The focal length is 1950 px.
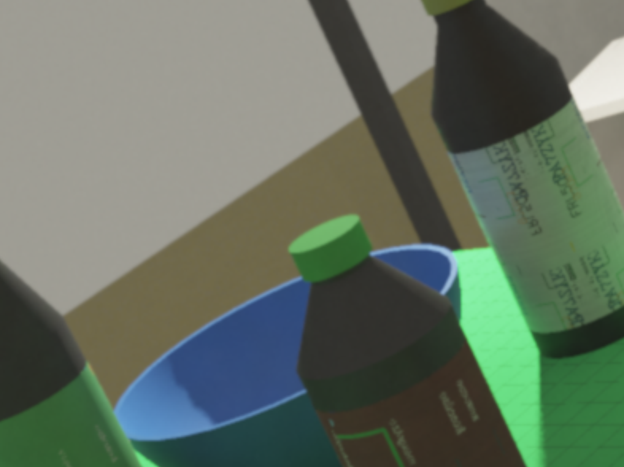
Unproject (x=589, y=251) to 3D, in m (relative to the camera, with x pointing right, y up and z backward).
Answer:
(0.133, -0.009, -0.930)

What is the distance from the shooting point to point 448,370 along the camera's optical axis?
0.744 metres

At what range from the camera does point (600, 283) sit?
3.063 ft

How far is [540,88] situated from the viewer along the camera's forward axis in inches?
35.99

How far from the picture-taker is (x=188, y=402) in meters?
1.009

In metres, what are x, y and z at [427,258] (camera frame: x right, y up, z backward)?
(0.059, -0.012, -0.985)

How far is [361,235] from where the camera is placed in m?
0.748

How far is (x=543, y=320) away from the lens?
0.947 meters

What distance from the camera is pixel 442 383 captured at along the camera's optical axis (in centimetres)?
74.2

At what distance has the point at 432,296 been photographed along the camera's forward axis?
756 millimetres

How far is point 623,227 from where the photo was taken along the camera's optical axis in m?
0.943

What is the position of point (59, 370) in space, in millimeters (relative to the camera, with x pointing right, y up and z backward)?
(-111, -60, -855)
